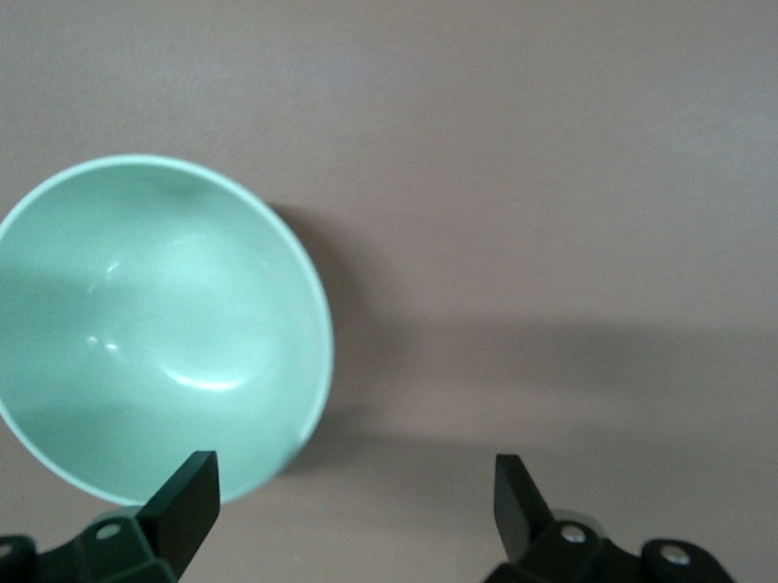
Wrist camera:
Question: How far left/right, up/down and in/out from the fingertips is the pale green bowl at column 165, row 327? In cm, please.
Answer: 9.5 cm to the left, then 3.7 cm up, then 6.3 cm forward

